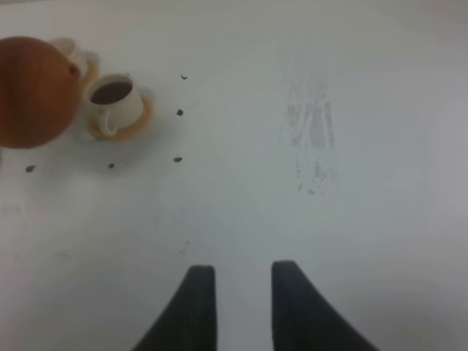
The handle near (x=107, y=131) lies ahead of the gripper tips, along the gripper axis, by 38.1 centimeters.
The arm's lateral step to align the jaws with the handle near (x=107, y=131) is 12.6 centimeters left.
